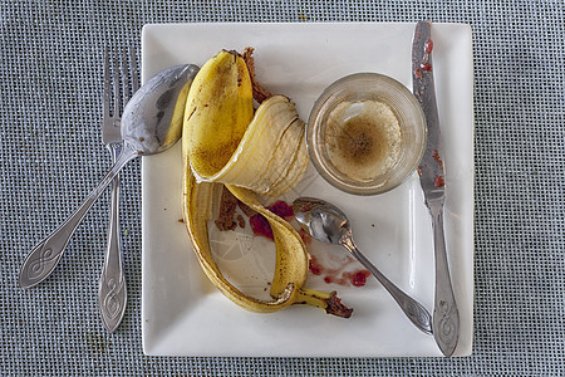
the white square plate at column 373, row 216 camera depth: 571 mm
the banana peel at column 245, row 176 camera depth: 535 mm
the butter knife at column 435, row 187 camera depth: 556 mm
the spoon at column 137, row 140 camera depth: 550 mm
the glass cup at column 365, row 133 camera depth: 563 mm
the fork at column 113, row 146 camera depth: 582 mm
